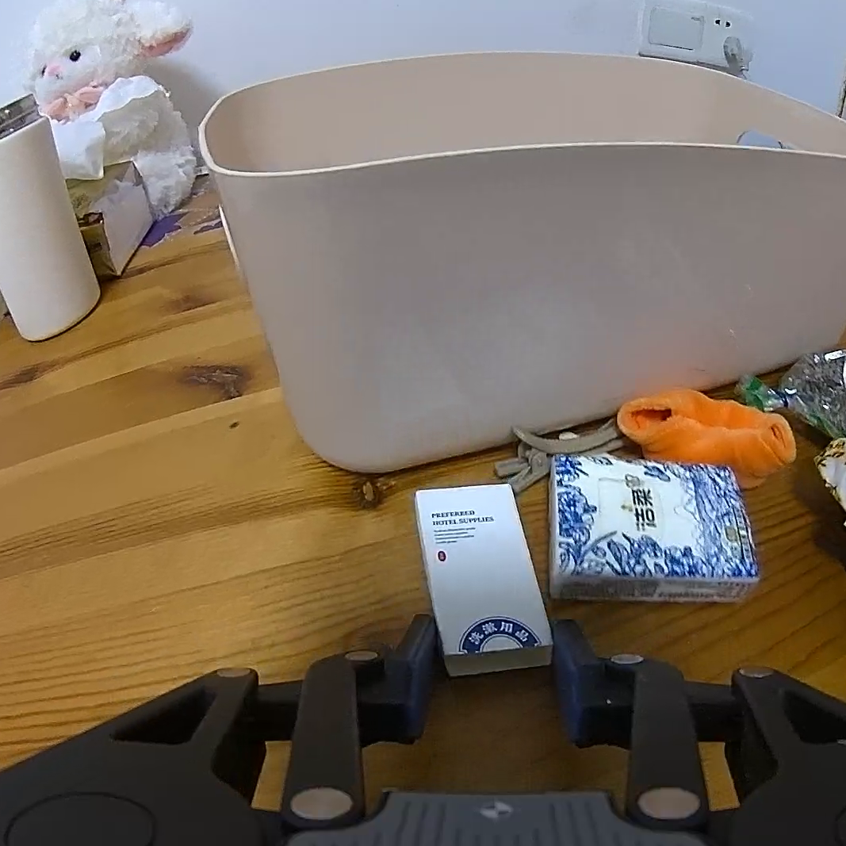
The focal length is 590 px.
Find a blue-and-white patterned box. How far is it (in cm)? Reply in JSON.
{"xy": [647, 536], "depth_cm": 17.2}
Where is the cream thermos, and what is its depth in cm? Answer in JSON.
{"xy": [32, 235], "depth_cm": 24.1}
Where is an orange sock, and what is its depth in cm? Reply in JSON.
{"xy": [710, 433], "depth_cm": 20.2}
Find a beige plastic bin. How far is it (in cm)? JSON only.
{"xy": [528, 290], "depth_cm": 16.2}
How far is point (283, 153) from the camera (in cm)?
26.2
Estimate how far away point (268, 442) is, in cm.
22.6
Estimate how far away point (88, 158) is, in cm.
29.7
